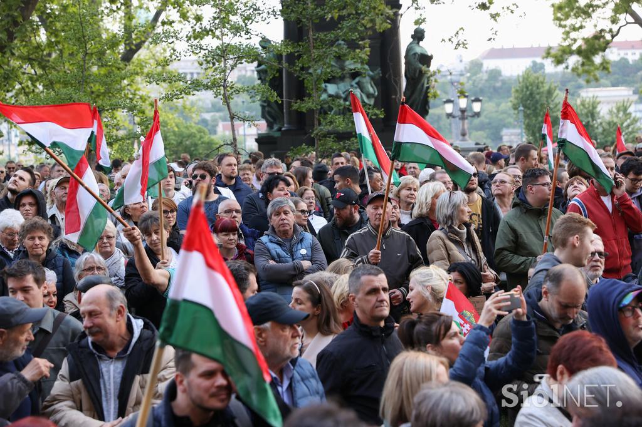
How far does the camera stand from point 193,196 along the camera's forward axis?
1080cm

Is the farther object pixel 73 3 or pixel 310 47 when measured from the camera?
pixel 73 3

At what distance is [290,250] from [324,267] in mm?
345

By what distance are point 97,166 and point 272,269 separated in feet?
31.4

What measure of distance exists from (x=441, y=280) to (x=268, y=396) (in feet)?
10.0

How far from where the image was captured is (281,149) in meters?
22.0

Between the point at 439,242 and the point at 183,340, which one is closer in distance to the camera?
the point at 183,340

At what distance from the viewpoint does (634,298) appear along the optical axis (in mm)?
5391

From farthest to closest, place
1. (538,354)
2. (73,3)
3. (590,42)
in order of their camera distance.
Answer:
(590,42) > (73,3) > (538,354)

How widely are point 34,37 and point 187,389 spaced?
21.5 metres

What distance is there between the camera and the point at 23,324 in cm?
529

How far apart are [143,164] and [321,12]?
346 inches

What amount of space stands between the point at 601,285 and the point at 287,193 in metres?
5.03

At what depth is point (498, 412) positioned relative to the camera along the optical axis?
5.38 m

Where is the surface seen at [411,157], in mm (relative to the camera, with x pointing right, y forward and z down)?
(778, 8062, -482)

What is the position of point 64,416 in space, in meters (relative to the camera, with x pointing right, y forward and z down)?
(-1.43, 5.23, 1.13)

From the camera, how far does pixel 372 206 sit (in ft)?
28.6

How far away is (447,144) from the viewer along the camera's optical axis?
8062mm

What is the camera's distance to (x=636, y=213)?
903 cm

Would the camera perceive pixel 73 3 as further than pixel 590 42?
No

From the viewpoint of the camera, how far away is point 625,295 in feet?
17.5

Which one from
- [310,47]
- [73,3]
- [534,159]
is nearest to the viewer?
[534,159]

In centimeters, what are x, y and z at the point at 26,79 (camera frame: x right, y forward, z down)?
(-763, 2430, -346)
